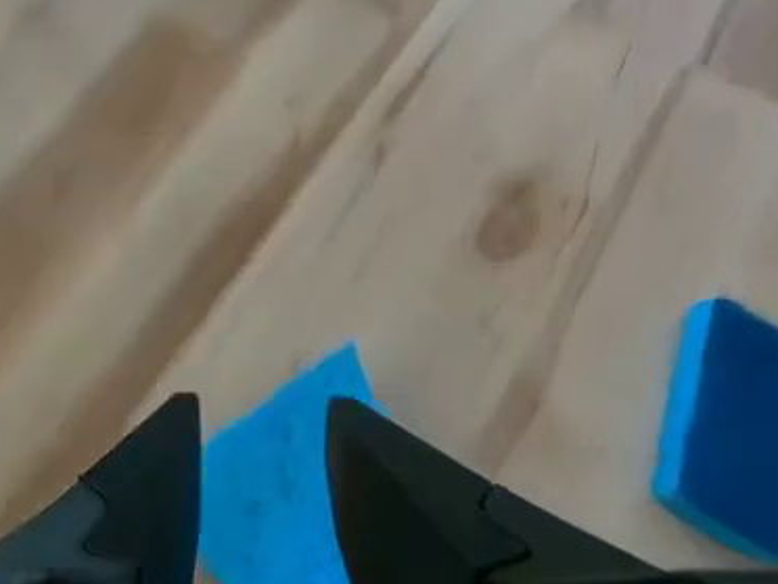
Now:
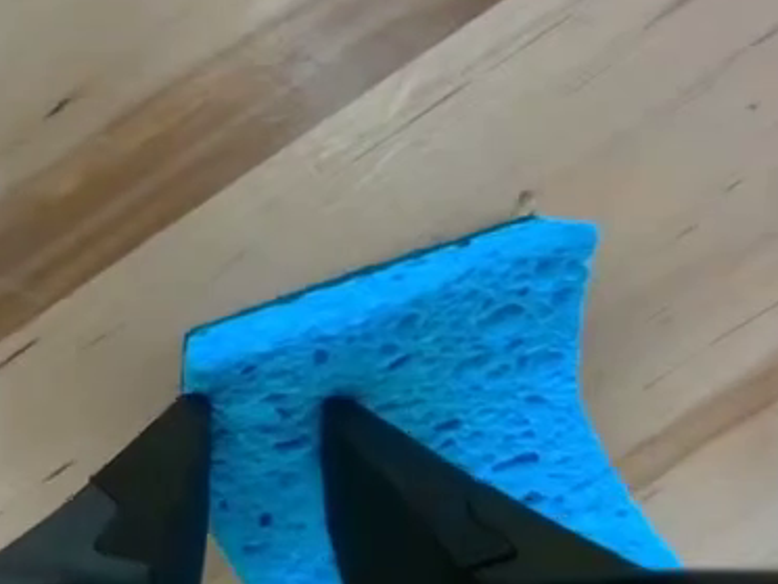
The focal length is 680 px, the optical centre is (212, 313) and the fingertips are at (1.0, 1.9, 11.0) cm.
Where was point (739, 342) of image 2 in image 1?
[483, 383]
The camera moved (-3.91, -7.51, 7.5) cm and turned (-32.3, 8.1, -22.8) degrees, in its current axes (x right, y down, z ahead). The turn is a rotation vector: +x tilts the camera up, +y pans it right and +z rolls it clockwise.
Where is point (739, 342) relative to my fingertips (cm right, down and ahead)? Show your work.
Same point in image 1: (483, 383)
Lens distortion: small
Corrected for the turn = (483, 383) rotated by (32.3, -8.1, 22.8) degrees = (420, 81)
Disparity in x = 420 − 739 = -319 px
Pixels from centre = 420 − 212 = 208 px
Depth = (focal length × move right − pixels from centre × move ahead) / disparity = (680 × (-3.91) − 208 × 7.5) / (-319) = (-2658.8 − 1560) / (-319) = -4218.8 / (-319) = 13.2 cm
Right of the camera ≈ 10.4 cm
Down from the camera ≈ 0.6 cm
From the fingertips = (right, down, depth) − fingertips = (10.4, 0.6, 13.2) − (1.0, 1.9, 11.0) = (9.4, -1.3, 2.2) cm
Between the fingers? no
